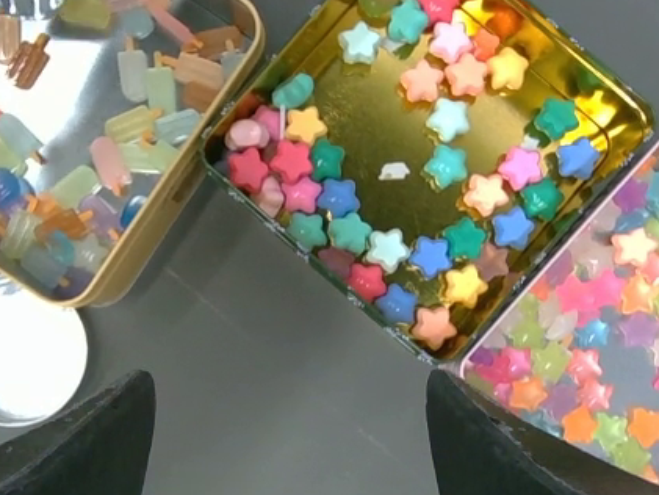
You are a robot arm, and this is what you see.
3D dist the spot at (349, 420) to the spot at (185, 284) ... 125 mm.
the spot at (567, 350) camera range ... 349 mm.
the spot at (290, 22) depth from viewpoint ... 370 mm.
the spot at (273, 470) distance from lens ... 347 mm.
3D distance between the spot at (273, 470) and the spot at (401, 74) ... 240 mm.
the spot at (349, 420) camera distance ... 352 mm.
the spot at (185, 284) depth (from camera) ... 355 mm.
